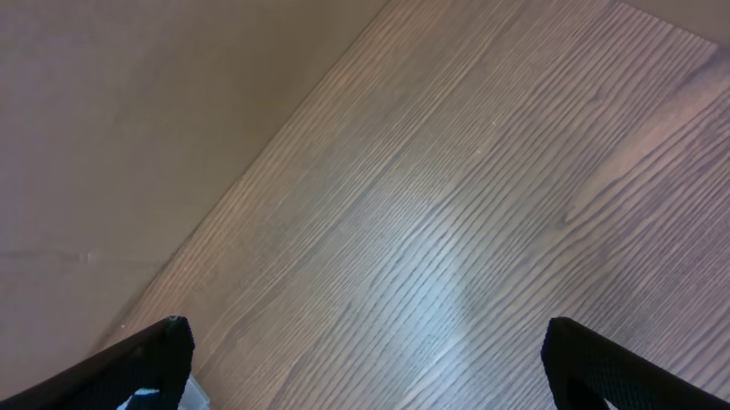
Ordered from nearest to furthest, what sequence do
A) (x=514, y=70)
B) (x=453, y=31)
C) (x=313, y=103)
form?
(x=514, y=70), (x=453, y=31), (x=313, y=103)

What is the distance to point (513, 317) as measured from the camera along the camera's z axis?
1.360 ft

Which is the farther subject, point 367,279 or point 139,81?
point 367,279

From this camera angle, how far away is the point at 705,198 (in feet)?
1.257

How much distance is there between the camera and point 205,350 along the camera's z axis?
523 mm

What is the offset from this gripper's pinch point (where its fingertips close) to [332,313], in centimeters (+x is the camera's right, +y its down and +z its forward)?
(-3.8, 10.8, 38.4)

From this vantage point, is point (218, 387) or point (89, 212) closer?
point (89, 212)

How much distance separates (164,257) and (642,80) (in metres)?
0.679

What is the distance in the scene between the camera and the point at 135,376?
0.242 ft

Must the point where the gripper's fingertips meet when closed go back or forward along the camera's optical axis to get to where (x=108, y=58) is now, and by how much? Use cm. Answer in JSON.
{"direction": "forward", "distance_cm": 23.1}

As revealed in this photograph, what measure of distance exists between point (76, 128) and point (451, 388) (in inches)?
18.52

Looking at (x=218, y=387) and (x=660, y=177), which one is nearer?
(x=660, y=177)

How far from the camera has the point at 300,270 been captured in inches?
19.85

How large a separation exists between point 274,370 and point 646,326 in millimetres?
432

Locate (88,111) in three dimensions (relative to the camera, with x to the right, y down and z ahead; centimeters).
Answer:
(-25.5, -8.6, 34.1)

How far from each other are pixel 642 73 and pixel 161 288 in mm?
710

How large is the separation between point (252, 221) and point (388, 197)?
20.5 cm

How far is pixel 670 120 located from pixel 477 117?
20.6cm

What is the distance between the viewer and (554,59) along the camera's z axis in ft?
1.504

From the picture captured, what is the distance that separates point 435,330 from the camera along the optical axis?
17.20 inches

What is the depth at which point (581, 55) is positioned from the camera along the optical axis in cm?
45.0

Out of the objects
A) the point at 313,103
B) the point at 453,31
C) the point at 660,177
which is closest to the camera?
the point at 660,177

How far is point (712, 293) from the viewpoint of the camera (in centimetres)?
36.6

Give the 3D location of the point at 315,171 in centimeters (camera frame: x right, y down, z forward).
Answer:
(-6.6, -4.6, 52.7)

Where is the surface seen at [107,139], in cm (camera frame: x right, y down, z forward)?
(-25.8, -6.5, 37.3)

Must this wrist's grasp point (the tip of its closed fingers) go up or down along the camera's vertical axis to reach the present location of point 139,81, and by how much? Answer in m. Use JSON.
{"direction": "up", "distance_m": 0.154}

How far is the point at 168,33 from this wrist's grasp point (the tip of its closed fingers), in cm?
37.0
